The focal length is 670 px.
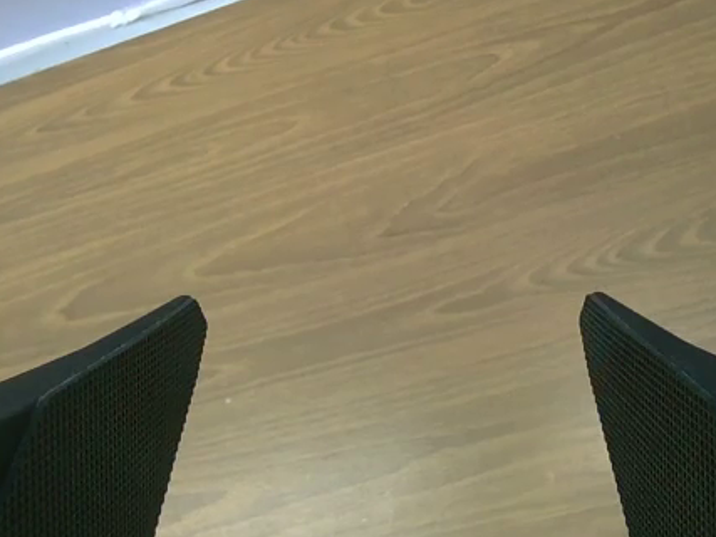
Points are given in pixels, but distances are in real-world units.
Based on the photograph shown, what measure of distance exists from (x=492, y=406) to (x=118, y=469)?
281 millimetres

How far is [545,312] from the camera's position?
0.374 meters

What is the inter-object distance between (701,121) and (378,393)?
254 mm

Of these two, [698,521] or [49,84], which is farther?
[49,84]

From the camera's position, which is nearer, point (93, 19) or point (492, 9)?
point (492, 9)

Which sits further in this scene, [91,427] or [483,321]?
[483,321]

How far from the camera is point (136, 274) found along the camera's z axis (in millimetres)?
480

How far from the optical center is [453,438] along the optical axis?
1.210 ft

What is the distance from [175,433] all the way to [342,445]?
0.260 m

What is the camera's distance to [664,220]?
0.369 m

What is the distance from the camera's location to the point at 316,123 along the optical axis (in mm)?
474

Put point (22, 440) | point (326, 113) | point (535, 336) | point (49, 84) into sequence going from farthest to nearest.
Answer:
point (49, 84)
point (326, 113)
point (535, 336)
point (22, 440)

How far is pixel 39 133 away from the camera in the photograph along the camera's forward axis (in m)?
0.565

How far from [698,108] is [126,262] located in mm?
397

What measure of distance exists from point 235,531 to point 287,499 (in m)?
0.035

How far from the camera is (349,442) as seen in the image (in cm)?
38.8

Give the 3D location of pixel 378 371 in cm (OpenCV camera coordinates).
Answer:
(1.3, 6.0, 39.6)

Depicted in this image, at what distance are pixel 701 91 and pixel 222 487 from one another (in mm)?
376

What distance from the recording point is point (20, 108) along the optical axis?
0.584 meters

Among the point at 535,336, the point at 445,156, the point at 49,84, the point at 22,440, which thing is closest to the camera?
the point at 22,440

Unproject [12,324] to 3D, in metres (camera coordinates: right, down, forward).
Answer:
(-0.249, 0.040, 0.501)

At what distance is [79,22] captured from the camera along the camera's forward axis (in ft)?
1.973

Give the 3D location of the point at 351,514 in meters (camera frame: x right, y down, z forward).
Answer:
(-0.003, 0.135, 0.374)
